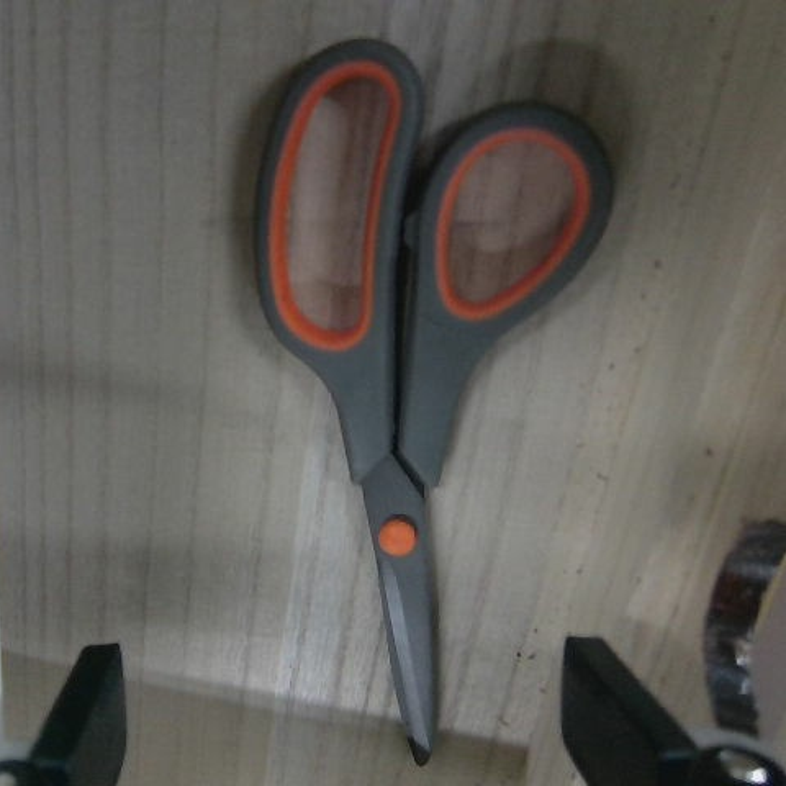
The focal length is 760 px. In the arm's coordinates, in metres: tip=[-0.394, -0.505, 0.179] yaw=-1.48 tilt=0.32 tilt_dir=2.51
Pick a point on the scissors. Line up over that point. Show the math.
Scissors: at (388, 441)
Spot straight below the gripper: (366, 533)
Gap right in the image ≈ 0.006 m
Gap up in the image ≈ 0.029 m
Image right, in the arm's axes = (cos(yaw), sin(yaw)) = (cos(-1.48), sin(-1.48)) = (0.091, -0.996)
Image up, in the arm's axes = (-sin(yaw), cos(yaw)) = (0.996, 0.091)
Move = gap right × image right + gap up × image up = 0.006 × (0.091, -0.996) + 0.029 × (0.996, 0.091) = (0.029, -0.003) m
Goal = tip + move = (-0.394, -0.505) + (0.029, -0.003) = (-0.365, -0.508) m
Length of the move = √(0.029² + (-0.003)²) = 0.029 m
Lined up before moving (within 0.02 m)? 0.029 ≥ 0.02, so no
